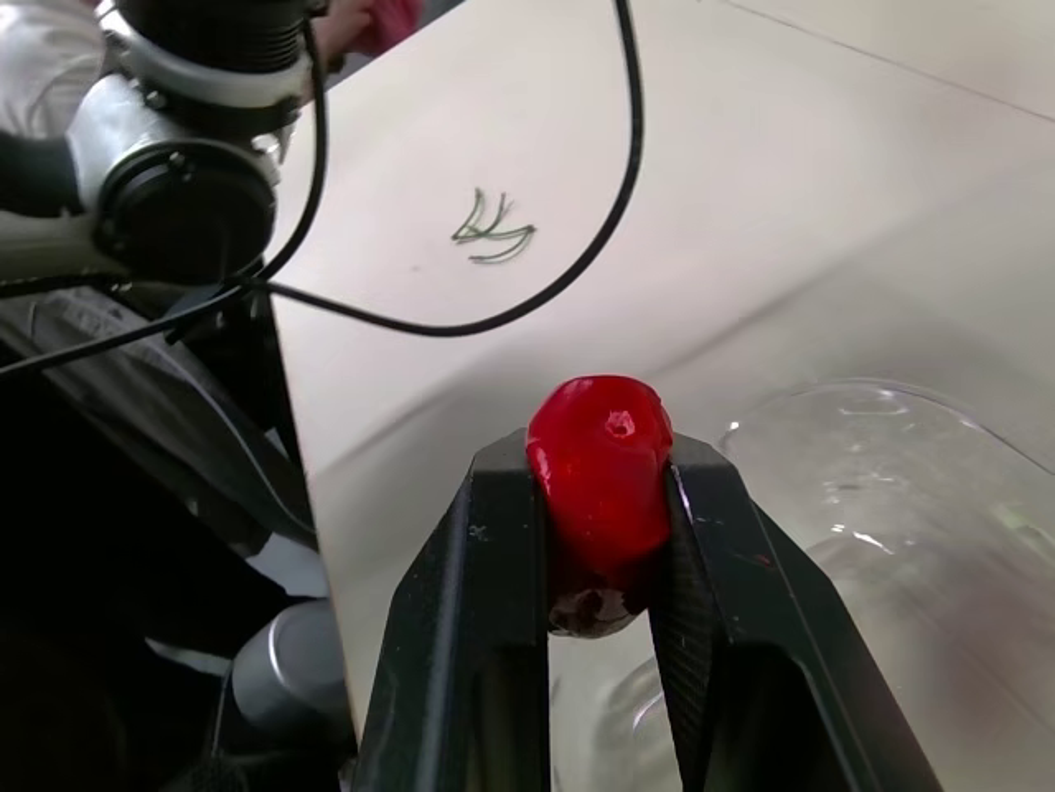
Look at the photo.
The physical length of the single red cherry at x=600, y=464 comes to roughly three centimetres.
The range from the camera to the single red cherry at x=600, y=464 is seven centimetres.
